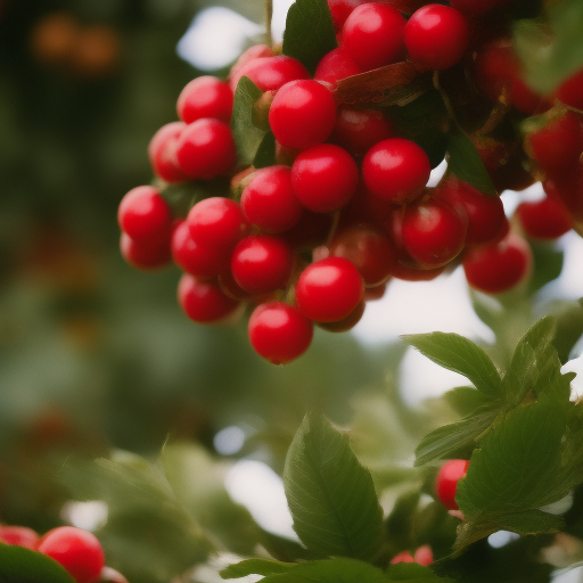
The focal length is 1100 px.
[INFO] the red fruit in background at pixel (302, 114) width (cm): 1.0
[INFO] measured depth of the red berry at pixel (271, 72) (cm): 16.6
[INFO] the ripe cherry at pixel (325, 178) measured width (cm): 1.0
